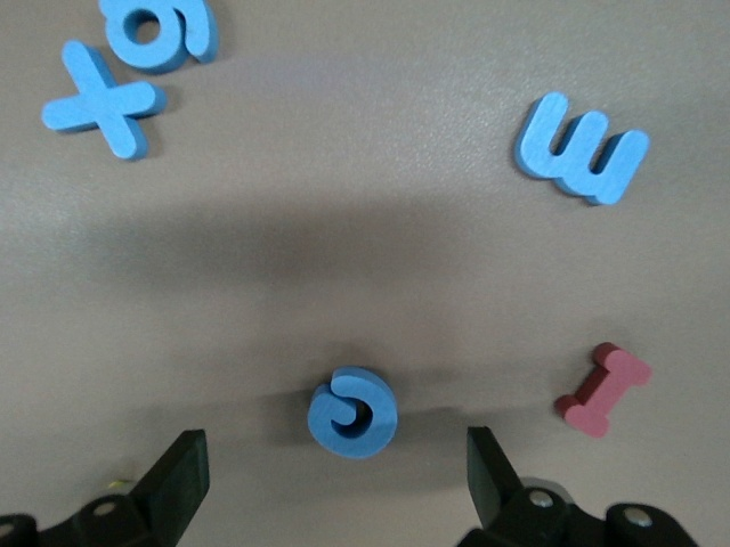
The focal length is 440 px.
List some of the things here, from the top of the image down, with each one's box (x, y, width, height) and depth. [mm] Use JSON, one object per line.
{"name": "blue foam number", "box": [99, 0, 120, 74], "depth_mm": 139}
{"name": "blue foam number", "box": [41, 40, 126, 120], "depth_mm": 142}
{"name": "blue foam number", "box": [516, 92, 133, 113], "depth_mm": 137}
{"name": "blue foam number", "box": [308, 367, 90, 92], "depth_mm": 160}

